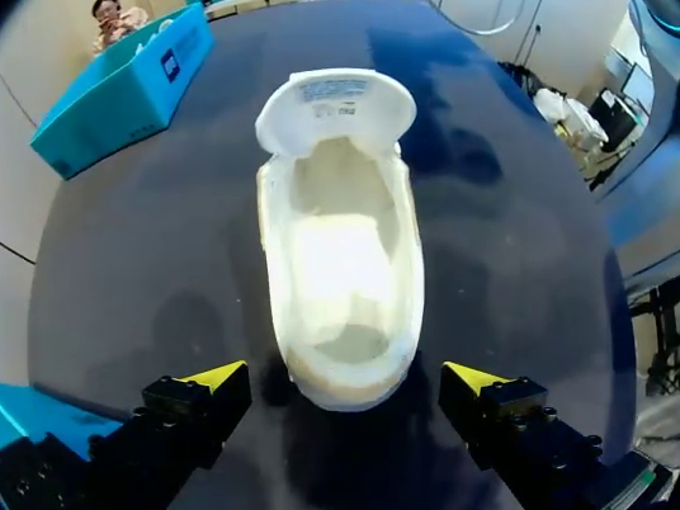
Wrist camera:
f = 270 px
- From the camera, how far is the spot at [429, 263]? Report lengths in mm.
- Approximately 236 mm.
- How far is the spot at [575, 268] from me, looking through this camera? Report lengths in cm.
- Approximately 22.9 cm.
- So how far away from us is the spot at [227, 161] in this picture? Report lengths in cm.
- Approximately 28.8 cm.
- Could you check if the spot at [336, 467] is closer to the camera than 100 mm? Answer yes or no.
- No.
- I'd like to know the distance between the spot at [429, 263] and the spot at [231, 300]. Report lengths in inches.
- Approximately 7.2 in.
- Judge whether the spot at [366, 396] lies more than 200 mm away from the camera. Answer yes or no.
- No.
